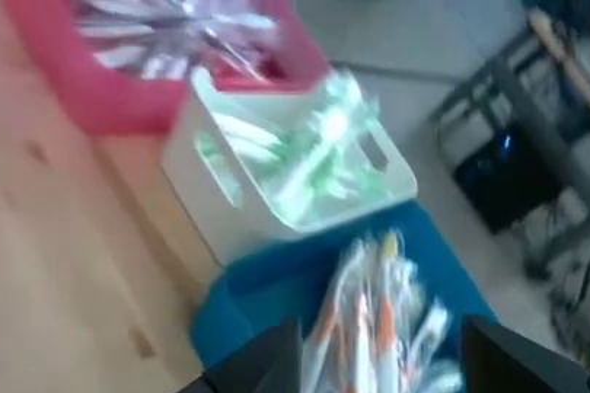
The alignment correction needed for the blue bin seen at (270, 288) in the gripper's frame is 7.1 cm left and 9.6 cm down.
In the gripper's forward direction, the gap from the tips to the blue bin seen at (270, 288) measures 24.4 cm.
